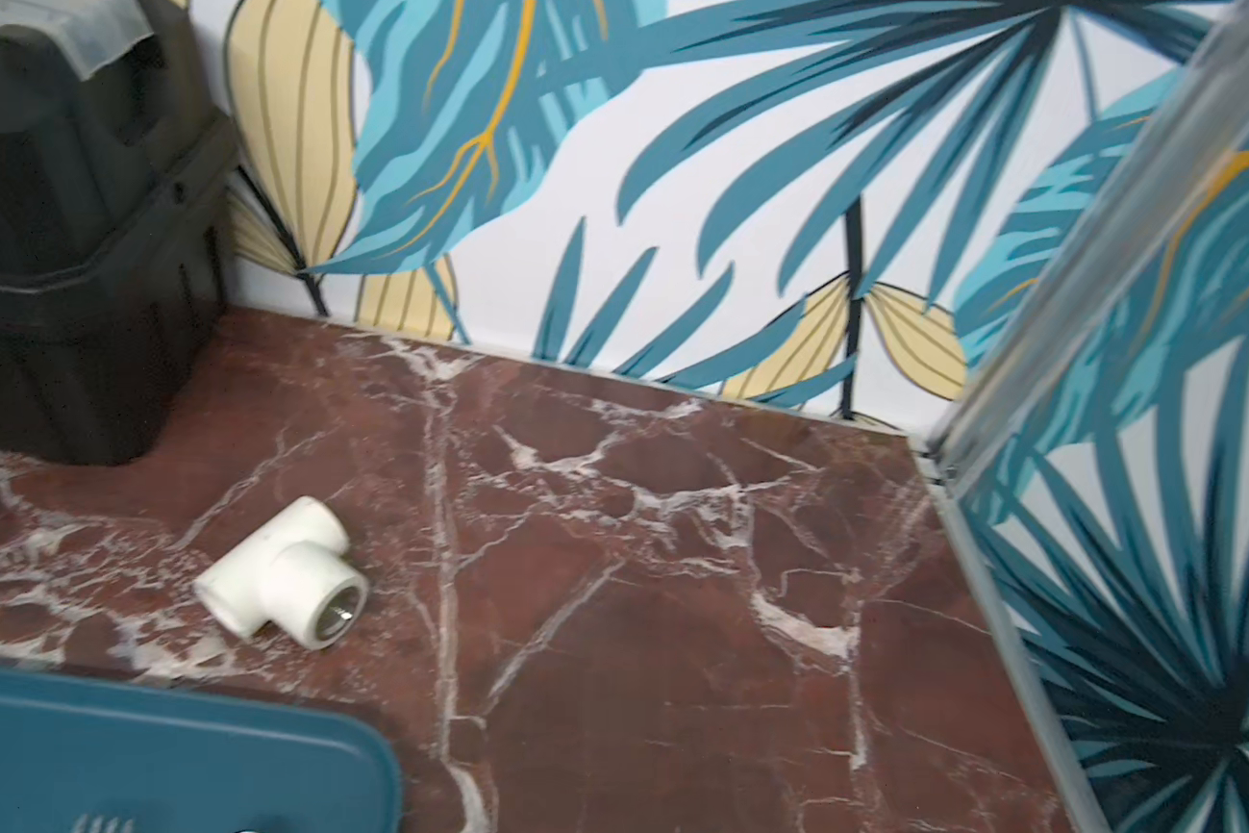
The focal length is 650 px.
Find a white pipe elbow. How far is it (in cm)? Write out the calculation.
Pixel: (284, 578)
Edge pixels: (250, 536), (333, 641)
Apparent size = √((333 - 250)² + (641 - 536)²) = 134 px
Real size ≈ 5.9 cm
Depth = focal length × real size / apparent size = 650 × 5.9 / 134 = 28.6 cm
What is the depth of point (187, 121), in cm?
35.6
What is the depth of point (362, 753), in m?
0.279
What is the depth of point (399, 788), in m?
0.265
